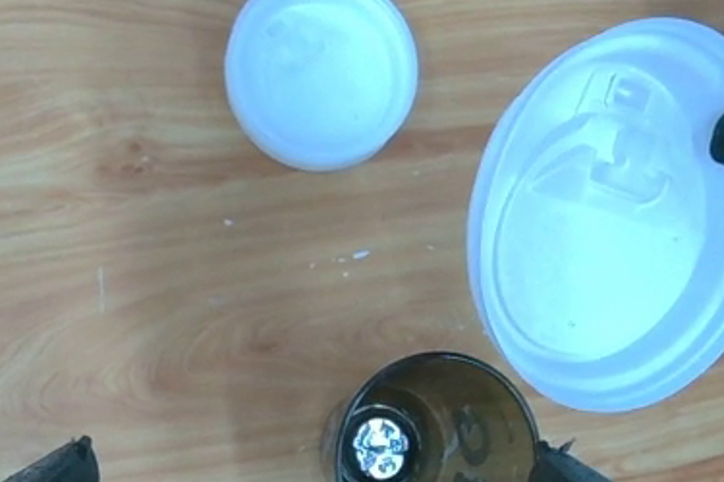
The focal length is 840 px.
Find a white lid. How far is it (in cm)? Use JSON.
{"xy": [626, 234], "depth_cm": 21.1}
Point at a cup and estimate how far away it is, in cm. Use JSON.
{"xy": [433, 434], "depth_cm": 42.8}
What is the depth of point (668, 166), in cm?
21.0
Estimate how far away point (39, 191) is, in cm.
40.2
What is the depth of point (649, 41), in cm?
18.9
